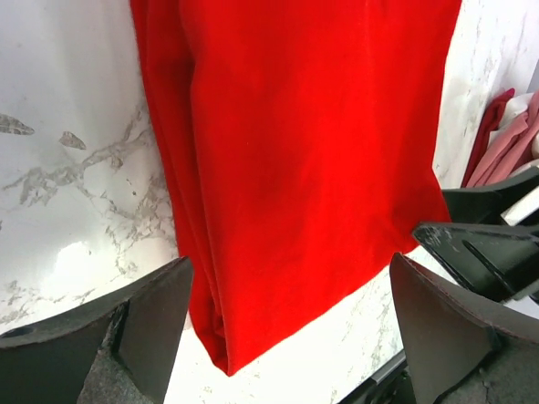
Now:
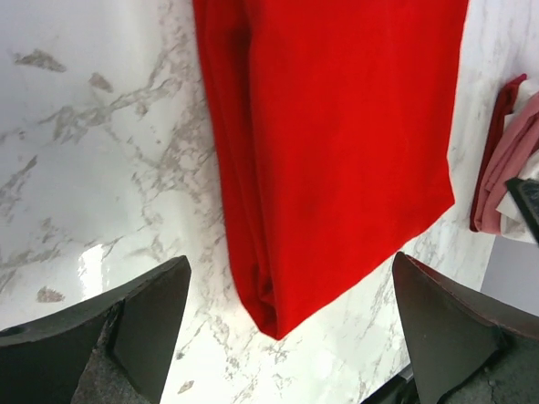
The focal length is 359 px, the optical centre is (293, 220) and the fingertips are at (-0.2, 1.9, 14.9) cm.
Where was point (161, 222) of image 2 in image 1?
[136, 269]
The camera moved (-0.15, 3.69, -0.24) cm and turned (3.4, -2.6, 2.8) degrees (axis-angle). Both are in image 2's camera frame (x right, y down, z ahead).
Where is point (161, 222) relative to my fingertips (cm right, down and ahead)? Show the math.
Same point in image 1: (136, 269)
Lens distortion: small
Corrected for the turn = (136, 269) rotated by (-3.4, 2.6, -2.8) degrees = (157, 297)
Disparity in y = 297 − 222 = 75 px
Pixels from centre = 297 − 220 = 77 px
Depth = (focal length × move down − pixels from centre × move ahead) / disparity = (359 × 3.69 − 77 × (-0.24)) / 75 = (1324.71 − (-18.48)) / 75 = 1343.19 / 75 = 17.9 cm
Right of the camera = (x − centre x) × depth / focal length = (161 − 293) × 17.9 / 359 = -6.6 cm
Down from the camera = (y − centre y) × depth / focal length = (222 − 220) × 17.9 / 359 = 0.1 cm
Offset = (right, down, depth) − fingertips = (-6.6, 0.1, 17.9) − (-0.2, 1.9, 14.9) = (-6.4, -1.8, 3.0) cm
Would closing now pinch that exact spot? no
